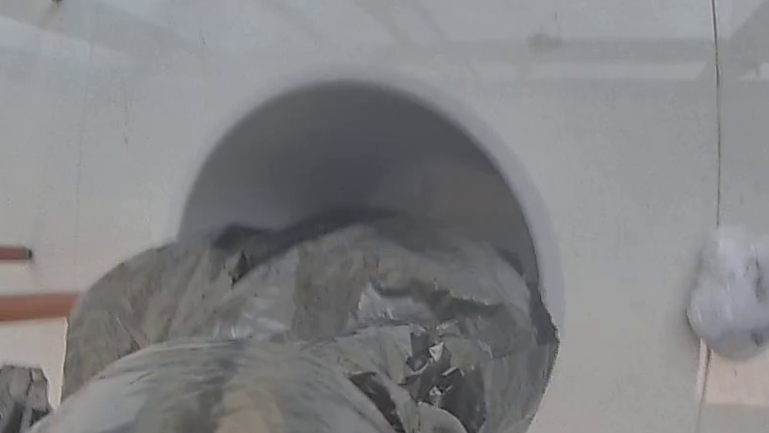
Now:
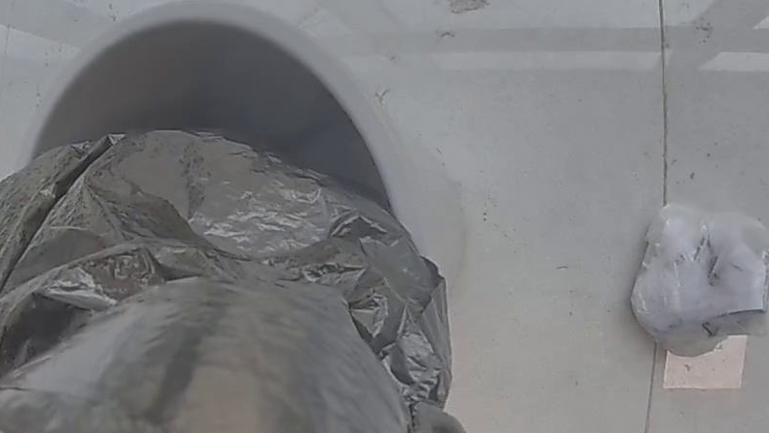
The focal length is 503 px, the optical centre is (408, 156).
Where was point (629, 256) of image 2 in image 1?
[685, 273]
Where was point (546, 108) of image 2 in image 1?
[612, 139]
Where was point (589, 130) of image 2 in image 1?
[650, 159]
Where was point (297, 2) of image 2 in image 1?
[382, 36]
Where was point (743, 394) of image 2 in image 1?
out of view
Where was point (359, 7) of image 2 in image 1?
[441, 42]
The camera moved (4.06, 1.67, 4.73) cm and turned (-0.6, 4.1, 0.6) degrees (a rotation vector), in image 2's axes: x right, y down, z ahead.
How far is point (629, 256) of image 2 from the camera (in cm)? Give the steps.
Match in image 1: (685, 273)
Lens distortion: too large to triangulate
Depth ≈ 37.1 cm
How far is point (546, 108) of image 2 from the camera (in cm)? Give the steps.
Match in image 1: (612, 139)
Lens distortion: too large to triangulate
Depth ≈ 39.4 cm
